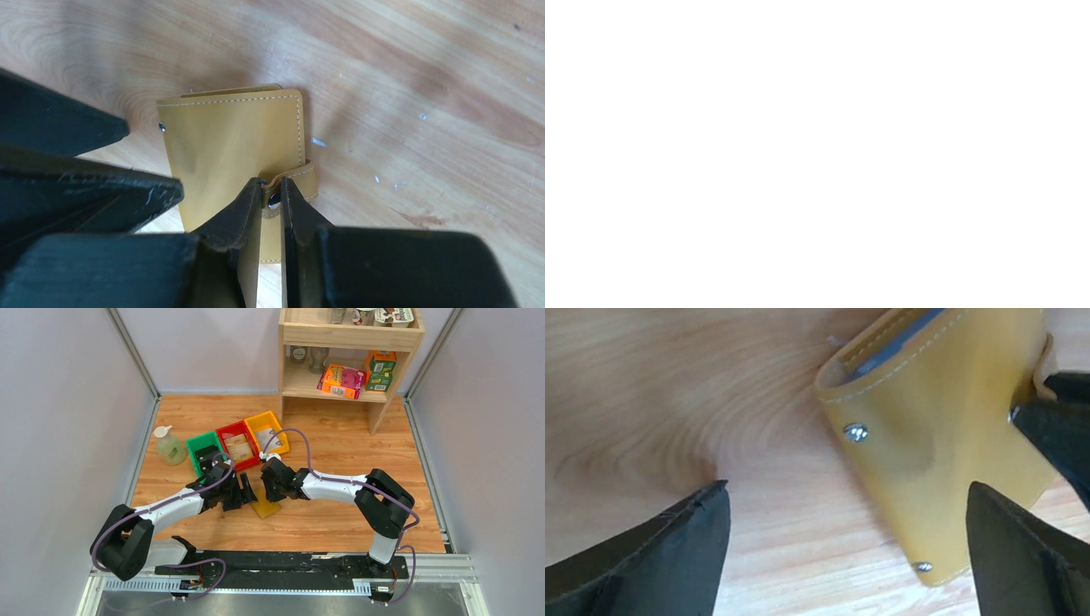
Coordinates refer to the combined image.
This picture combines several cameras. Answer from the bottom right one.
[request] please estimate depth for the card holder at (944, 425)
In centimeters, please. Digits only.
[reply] 15.6
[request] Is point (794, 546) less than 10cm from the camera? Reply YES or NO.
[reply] NO.
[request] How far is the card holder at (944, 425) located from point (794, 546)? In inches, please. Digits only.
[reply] 2.6
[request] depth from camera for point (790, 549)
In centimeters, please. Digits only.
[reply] 17.9
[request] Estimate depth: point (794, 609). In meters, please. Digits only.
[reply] 0.196
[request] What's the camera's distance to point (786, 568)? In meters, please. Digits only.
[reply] 0.183
